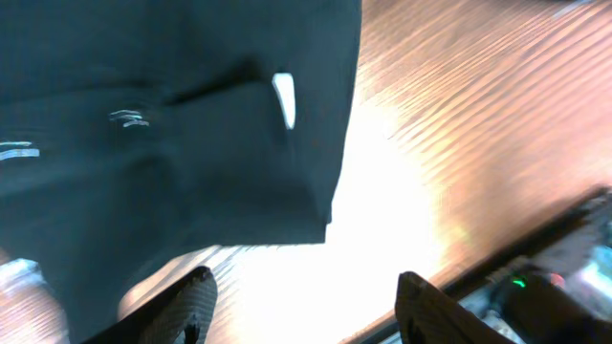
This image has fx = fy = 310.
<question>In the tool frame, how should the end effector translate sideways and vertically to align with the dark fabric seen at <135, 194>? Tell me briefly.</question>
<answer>Move the gripper 0.115 meters left and 0.033 meters down.</answer>
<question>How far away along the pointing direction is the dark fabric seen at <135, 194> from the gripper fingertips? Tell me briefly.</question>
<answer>Roughly 0.109 meters.</answer>
